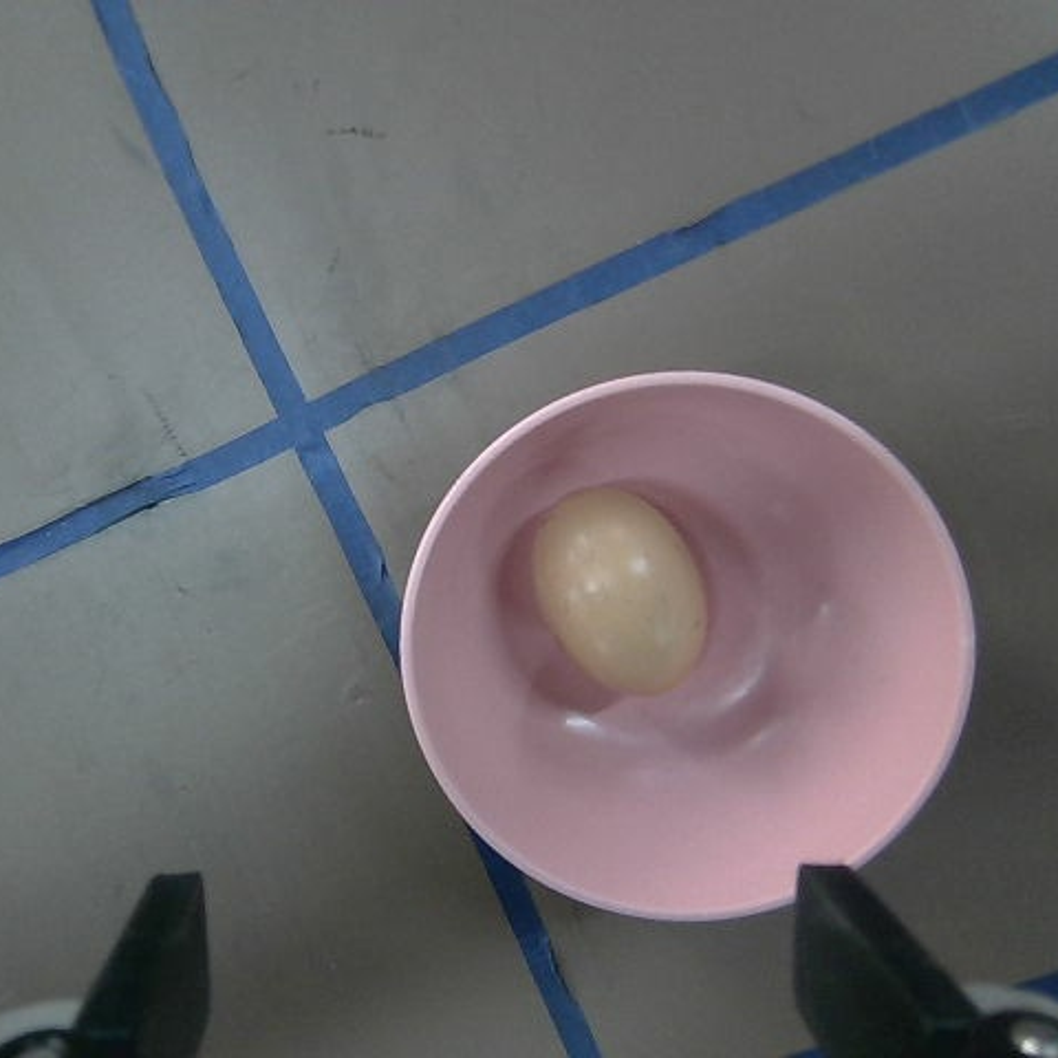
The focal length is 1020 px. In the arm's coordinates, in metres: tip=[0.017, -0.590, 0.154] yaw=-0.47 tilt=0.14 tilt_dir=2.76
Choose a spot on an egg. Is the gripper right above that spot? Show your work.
Egg: pixel (620, 594)
Going straight down, the gripper lands at: (522, 674)
Offset right in the image ≈ 0.026 m
Offset up in the image ≈ 0.029 m
Image right, in the arm's axes = (cos(yaw), sin(yaw)) = (cos(-0.47), sin(-0.47)) = (0.892, -0.453)
Image up, in the arm's axes = (-sin(yaw), cos(yaw)) = (0.453, 0.892)
Move = offset right · image right + offset up · image up = 0.026 · (0.892, -0.453) + 0.029 · (0.453, 0.892) = (0.036, 0.014) m
New position = tip + move = (0.017, -0.590) + (0.036, 0.014) = (0.053, -0.576) m
Length of the move = √(0.036² + 0.014²) = 0.039 m
Lined up (within 0.02 m)? 0.039 ≥ 0.02, so no
